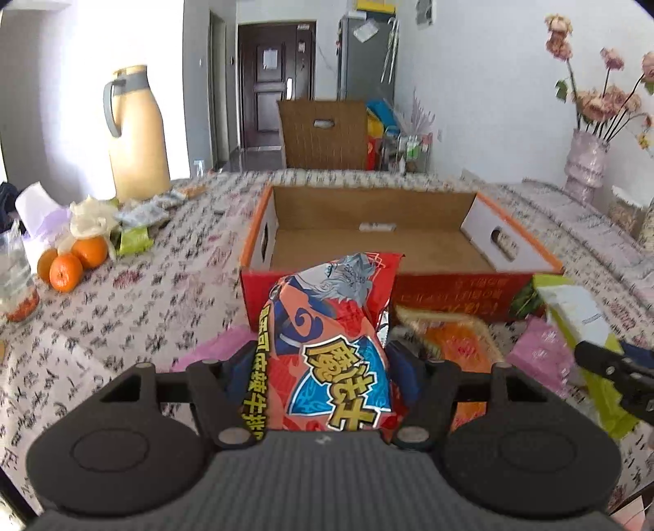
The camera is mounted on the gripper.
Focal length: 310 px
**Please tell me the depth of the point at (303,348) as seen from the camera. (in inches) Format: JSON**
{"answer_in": 5.5}

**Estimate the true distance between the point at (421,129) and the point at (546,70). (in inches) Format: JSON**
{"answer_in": 56.0}

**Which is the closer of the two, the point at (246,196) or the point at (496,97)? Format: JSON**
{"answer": "point at (246,196)"}

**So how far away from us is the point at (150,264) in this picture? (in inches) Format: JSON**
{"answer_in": 14.5}

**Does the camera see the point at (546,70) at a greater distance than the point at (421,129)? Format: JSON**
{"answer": false}

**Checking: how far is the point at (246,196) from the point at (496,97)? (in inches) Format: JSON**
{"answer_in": 52.6}

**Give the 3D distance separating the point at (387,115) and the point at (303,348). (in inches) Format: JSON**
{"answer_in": 108.7}

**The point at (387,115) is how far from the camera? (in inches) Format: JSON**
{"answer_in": 95.7}

